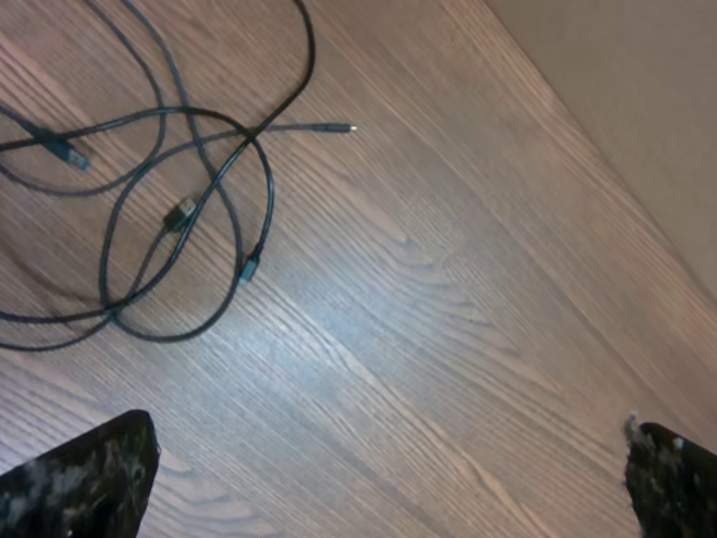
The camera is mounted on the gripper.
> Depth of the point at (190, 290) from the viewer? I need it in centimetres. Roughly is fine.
It's roughly 42 cm from the lens.
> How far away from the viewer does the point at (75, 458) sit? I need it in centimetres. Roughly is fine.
8 cm.
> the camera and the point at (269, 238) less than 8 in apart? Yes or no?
no
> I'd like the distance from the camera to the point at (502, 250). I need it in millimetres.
Somewhere near 518 mm.
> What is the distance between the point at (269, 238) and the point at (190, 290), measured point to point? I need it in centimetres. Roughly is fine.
Approximately 8 cm.
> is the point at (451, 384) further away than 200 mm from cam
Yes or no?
yes
